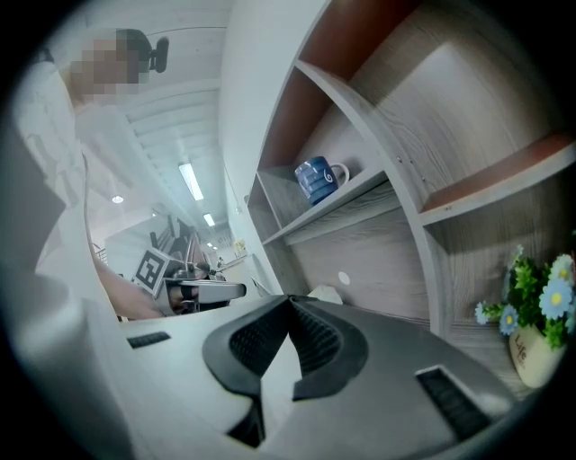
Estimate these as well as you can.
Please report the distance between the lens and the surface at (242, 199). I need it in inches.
55.3
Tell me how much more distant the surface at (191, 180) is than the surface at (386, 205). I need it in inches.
64.8
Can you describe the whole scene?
A gripper with dark, textured jaws points toward a wood-grain shelf unit that holds a mug and a small pot of flowers. On the left is a person in light clothing with a blurred face. Behind them, a long room with bright ceiling lights stretches away.
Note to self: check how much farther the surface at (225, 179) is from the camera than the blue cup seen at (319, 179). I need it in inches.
74.9
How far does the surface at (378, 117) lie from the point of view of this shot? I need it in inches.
6.0
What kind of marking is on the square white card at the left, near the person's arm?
A black-and-white square marker pattern
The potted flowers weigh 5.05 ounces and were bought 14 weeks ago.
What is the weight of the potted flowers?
5.05 ounces
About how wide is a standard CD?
About 12 centimeters
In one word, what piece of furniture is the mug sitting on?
Shelf
